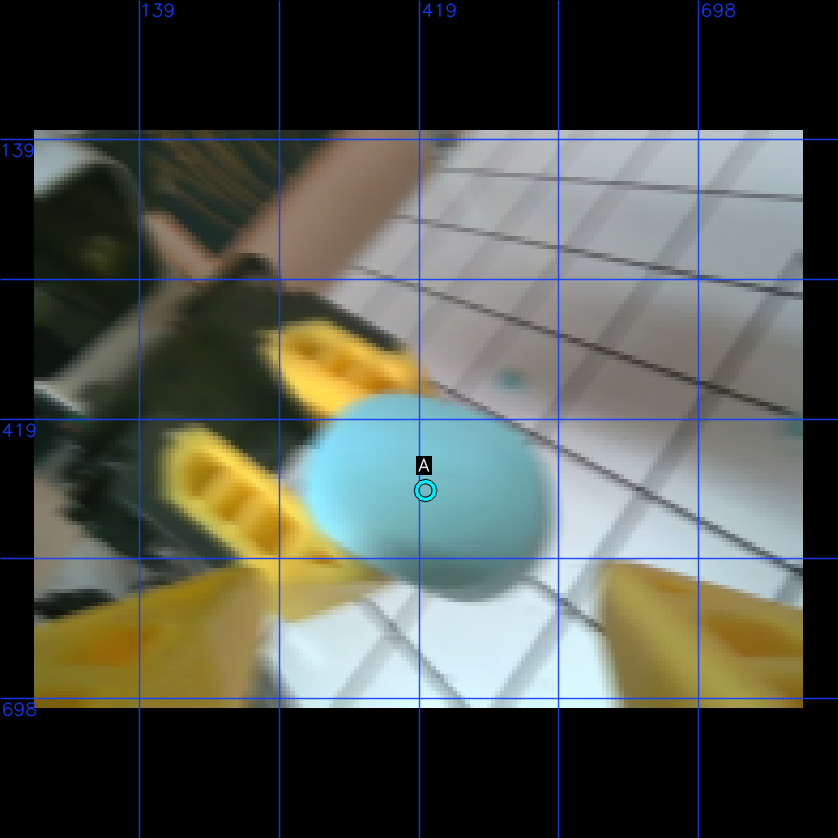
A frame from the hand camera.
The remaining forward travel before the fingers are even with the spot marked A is 2 centimetres.
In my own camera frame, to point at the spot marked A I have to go up.
